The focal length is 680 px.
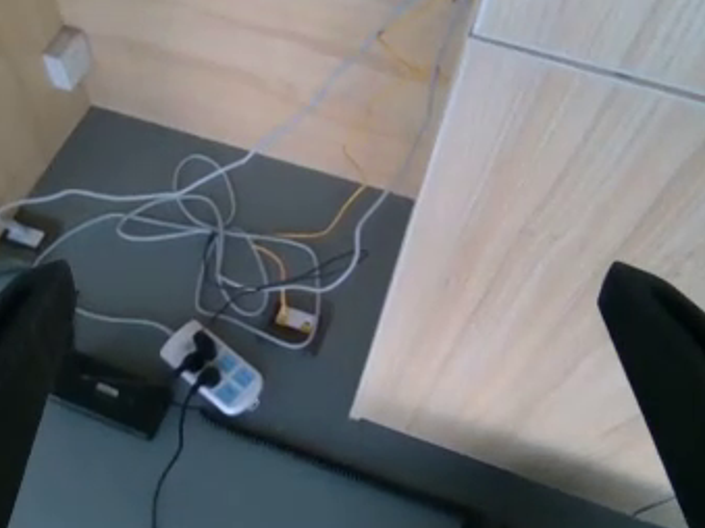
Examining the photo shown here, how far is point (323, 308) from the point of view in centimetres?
113.9

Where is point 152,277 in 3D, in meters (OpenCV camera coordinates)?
(-0.331, 0.021, 1.124)

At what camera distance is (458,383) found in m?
0.83

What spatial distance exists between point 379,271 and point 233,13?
1.531 feet

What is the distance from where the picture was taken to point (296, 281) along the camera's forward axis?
1.15 m

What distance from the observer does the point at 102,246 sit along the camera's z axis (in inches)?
44.92

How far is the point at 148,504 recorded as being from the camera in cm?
96.2

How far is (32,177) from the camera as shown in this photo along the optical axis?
3.862 ft

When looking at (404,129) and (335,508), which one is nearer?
(335,508)

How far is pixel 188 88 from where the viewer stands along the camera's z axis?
1.19 m

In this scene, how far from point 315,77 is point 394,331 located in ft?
1.62

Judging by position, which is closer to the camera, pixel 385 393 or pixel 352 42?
pixel 385 393

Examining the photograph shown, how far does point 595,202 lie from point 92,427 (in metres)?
0.79

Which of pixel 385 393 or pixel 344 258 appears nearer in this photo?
pixel 385 393

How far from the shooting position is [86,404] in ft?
3.24

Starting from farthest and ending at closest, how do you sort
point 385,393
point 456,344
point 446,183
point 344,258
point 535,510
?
point 344,258, point 535,510, point 385,393, point 456,344, point 446,183

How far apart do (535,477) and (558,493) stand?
7.0 cm

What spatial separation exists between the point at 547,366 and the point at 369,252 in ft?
1.64

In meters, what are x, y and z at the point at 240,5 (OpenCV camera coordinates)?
(-0.167, -0.379, 1.028)

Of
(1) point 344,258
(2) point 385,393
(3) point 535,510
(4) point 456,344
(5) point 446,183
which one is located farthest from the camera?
(1) point 344,258

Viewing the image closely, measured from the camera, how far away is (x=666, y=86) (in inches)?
17.55

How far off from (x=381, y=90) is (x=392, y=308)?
46.3cm

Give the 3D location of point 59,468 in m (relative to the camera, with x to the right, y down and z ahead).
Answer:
(-0.429, 0.299, 0.966)
